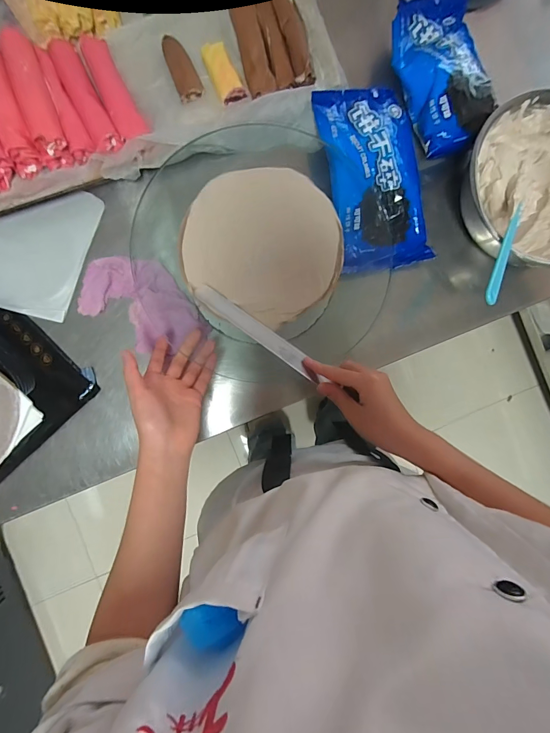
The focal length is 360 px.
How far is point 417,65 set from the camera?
0.50 metres

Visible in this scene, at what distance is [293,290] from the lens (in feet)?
1.44

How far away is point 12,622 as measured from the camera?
1.06m

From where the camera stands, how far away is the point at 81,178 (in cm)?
49.7

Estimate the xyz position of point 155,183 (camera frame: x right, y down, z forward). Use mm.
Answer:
(-169, -258, 511)

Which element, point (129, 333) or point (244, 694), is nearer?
point (244, 694)

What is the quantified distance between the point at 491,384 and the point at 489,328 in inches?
8.74

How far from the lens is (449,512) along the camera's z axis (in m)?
0.29

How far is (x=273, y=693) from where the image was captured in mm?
169

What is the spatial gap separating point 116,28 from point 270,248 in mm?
401

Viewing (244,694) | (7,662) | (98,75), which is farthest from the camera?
(7,662)

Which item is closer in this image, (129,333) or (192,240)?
(192,240)

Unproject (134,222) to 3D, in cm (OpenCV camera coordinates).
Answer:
(-19.8, -20.2, 51.0)

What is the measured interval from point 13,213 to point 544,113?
74.8 cm

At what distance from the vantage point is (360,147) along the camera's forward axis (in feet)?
1.65

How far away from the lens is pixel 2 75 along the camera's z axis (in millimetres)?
460

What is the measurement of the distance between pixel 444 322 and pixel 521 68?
0.74m

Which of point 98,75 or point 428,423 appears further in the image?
point 428,423

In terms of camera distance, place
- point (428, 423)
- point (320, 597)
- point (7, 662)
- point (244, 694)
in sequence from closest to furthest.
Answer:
point (244, 694)
point (320, 597)
point (7, 662)
point (428, 423)

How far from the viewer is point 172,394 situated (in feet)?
1.30

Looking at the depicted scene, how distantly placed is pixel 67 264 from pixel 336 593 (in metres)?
0.52

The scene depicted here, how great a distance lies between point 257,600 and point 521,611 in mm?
133

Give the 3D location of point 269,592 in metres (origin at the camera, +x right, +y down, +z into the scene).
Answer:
(-0.003, 0.133, 0.212)
